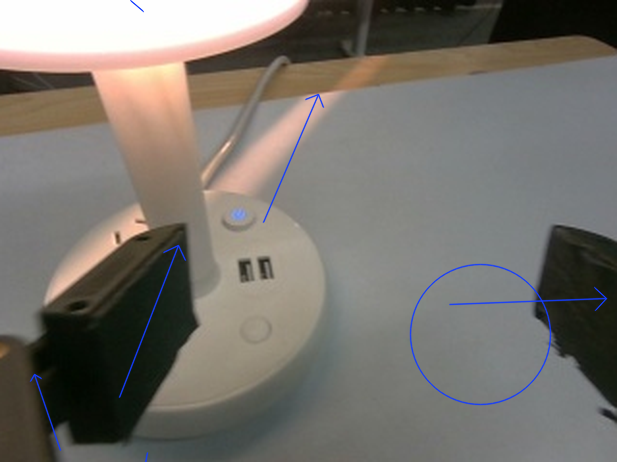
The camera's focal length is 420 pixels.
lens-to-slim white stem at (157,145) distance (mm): 121
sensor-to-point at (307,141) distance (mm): 305
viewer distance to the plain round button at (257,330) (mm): 167
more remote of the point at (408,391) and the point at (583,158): point at (583,158)
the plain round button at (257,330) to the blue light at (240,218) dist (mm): 60
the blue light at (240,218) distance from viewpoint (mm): 204
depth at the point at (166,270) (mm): 87
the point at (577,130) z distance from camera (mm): 342
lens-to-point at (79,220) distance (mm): 239
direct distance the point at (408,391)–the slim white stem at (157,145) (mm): 143
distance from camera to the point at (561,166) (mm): 306
